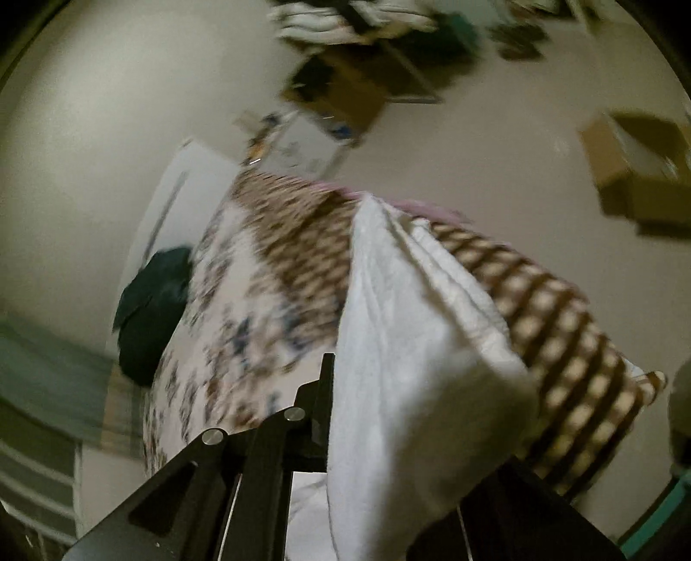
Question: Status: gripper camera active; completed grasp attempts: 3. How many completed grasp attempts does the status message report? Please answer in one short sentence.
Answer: The status message reports 3 completed grasp attempts.

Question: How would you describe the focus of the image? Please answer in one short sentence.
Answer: The image is somewhat blurry, particularly in the background.

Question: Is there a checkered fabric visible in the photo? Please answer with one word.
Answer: Yes

Question: What depth does the camera see the surface at <410, 396> at? [cm]
Answer: 6.2 cm.

Question: What depth would a depth sensor at the camera report for the spot near <152, 310>? [cm]
Answer: 151.9 cm.

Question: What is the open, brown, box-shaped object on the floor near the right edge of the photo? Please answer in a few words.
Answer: An open cardboard box

